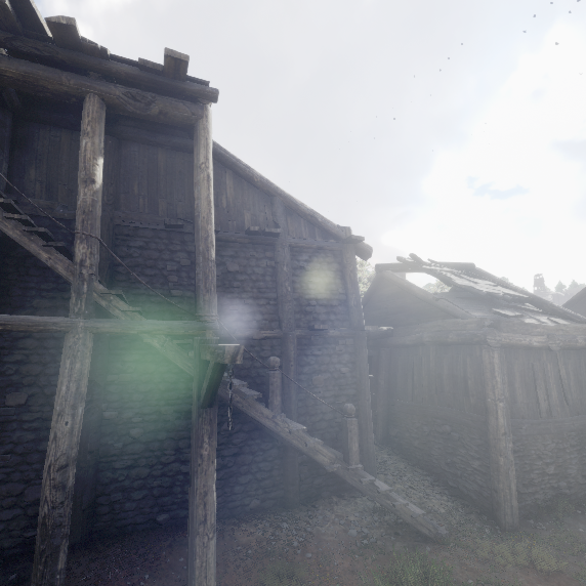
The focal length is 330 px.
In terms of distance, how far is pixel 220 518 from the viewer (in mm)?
8156

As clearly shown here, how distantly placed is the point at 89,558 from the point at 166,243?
734 centimetres

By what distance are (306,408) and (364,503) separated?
304cm

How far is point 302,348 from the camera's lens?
9.83m

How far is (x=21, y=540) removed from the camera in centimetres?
664

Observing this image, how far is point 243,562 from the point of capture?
22.6ft

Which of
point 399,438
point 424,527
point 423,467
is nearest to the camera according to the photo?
point 424,527

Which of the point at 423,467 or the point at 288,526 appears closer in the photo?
the point at 288,526

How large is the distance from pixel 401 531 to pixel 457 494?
2.82 meters

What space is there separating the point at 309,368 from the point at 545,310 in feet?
31.9

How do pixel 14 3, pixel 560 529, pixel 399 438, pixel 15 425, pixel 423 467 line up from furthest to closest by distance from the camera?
pixel 399 438, pixel 423 467, pixel 560 529, pixel 15 425, pixel 14 3

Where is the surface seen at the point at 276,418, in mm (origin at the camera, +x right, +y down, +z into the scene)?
(-364, 2651, 6859)

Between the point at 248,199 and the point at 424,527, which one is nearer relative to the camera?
the point at 424,527

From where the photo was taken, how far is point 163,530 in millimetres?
7616

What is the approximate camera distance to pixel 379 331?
46.0 ft

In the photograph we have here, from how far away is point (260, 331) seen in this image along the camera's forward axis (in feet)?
30.8

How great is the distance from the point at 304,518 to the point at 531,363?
810 centimetres

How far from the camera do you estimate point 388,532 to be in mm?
8109

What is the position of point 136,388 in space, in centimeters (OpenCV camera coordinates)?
(-389, 238, 798)

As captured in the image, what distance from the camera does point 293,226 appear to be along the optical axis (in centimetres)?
1058

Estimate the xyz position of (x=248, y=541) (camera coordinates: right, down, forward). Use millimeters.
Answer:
(-1045, 5790, 7508)

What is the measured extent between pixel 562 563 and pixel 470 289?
292 inches

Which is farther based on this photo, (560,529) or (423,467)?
(423,467)
